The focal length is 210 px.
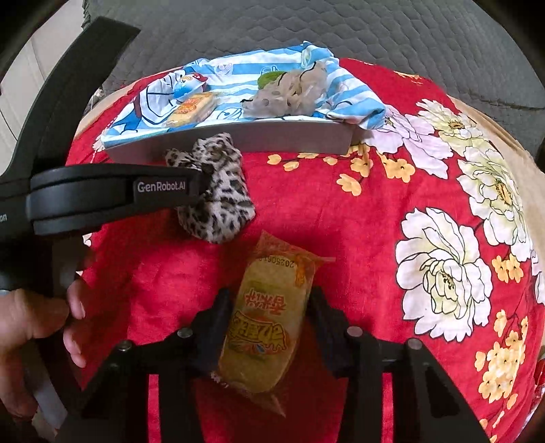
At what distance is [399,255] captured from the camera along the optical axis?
130 mm

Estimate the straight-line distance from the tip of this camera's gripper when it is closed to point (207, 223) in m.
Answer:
0.06

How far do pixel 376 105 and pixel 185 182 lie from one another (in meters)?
0.16

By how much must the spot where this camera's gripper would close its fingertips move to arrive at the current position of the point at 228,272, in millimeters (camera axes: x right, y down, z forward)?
(-30, -14, 9)

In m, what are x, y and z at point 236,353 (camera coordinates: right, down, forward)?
(-0.017, 0.059, 0.094)

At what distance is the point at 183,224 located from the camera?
143 millimetres

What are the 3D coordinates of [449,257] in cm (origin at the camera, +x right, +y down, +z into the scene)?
(14.0, 1.5, 11.8)

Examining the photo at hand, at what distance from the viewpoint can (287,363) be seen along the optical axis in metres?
0.09

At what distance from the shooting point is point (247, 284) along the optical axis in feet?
0.36

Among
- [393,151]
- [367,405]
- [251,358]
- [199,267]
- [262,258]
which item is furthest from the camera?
[393,151]

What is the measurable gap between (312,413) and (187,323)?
9.7 centimetres

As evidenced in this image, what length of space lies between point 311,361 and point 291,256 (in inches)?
2.49

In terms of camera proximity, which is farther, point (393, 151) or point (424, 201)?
point (393, 151)

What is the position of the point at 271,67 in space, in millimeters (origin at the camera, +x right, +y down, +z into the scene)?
(2, -299, 276)

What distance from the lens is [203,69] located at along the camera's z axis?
280 mm

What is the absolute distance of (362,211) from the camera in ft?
0.48

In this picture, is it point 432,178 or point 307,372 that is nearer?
point 307,372

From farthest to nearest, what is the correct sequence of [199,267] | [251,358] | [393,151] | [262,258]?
[393,151]
[199,267]
[262,258]
[251,358]

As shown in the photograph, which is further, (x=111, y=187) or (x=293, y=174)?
(x=293, y=174)

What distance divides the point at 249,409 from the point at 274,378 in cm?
3.5

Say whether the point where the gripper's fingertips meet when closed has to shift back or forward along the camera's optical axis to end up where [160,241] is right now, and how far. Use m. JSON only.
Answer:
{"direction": "forward", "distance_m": 0.028}

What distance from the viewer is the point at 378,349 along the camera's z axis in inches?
2.51

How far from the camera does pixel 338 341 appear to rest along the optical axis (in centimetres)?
7.4

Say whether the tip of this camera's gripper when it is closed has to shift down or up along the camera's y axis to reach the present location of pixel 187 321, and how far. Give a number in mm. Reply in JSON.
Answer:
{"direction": "down", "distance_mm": 19}

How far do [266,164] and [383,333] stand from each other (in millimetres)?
169

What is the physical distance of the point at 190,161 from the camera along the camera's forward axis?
14.3cm
